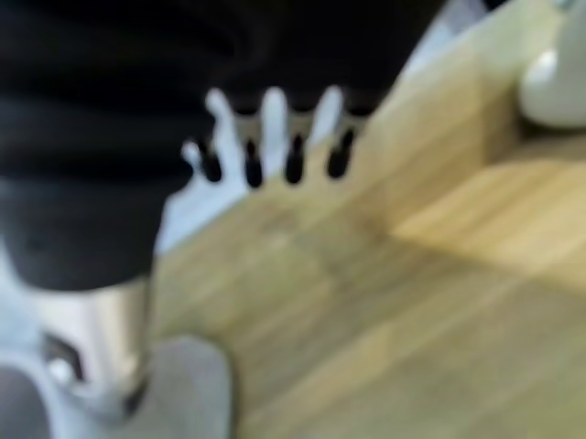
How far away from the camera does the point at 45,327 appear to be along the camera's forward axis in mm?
110

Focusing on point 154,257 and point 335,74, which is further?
point 154,257

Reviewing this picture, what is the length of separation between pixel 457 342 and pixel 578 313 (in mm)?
45

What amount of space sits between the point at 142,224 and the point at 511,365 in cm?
14.5

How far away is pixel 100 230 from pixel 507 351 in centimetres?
15.6

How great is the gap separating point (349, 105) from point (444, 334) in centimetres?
11.3

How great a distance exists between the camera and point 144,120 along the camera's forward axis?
0.060 metres

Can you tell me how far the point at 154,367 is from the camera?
177 mm

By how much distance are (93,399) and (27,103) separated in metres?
0.132

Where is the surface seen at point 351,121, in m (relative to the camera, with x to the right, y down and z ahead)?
(0.027, -0.042, 0.108)

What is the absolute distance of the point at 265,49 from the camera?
0.064 m

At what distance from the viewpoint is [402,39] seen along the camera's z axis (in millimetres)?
71

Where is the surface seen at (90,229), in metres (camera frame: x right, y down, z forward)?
(-0.055, -0.001, 0.085)

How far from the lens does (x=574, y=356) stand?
10.2cm

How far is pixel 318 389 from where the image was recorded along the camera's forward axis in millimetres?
151

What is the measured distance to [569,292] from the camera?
0.392ft

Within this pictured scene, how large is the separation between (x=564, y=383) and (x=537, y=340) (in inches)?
0.70

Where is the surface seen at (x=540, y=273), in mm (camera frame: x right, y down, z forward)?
(120, 19, 132)

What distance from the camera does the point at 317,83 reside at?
81mm

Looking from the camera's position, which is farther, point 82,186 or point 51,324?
point 51,324
